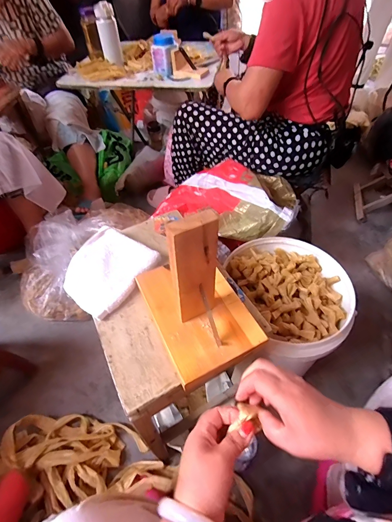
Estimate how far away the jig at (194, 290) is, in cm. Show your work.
Endpoints: (167, 224), (229, 367)
Actual size ≈ 21.4 cm
Apparent size = √((229 − 167)² + (367 − 224)²) = 156 px
Focal length ≈ 300 px
Depth = focal length × actual size ÷ apparent size = 300 × 21.4 ÷ 156 = 41.2 cm
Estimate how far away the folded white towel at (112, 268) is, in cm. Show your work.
Endpoints: (78, 305), (141, 243)
Actual size ≈ 16.5 cm
Apparent size = √((141 − 78)² + (305 − 243)²) = 88 px
Depth = focal length × actual size ÷ apparent size = 300 × 16.5 ÷ 88 = 56.2 cm
